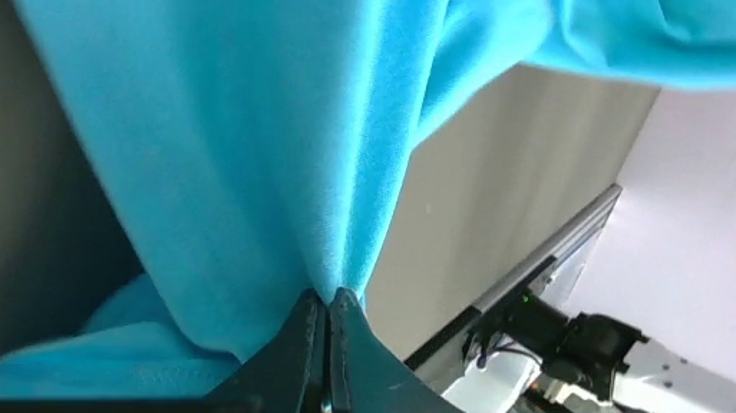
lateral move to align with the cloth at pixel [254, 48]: left: 0.8 inches
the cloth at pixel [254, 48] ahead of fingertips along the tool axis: 1.9 inches
